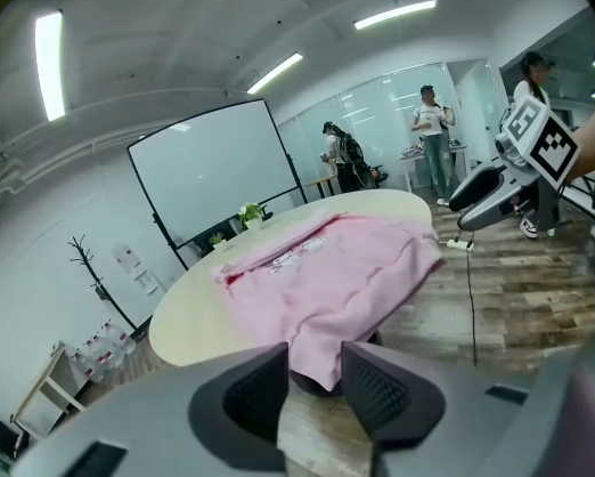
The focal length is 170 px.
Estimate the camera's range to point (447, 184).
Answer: 1.73 m.
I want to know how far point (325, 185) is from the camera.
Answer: 4.04 m.
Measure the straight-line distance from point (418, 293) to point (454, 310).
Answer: 0.26 m.
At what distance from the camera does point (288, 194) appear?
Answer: 5.09 m.
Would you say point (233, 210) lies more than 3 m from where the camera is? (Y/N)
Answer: N.
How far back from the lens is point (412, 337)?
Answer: 0.71 m.
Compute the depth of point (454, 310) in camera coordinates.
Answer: 0.70 m.
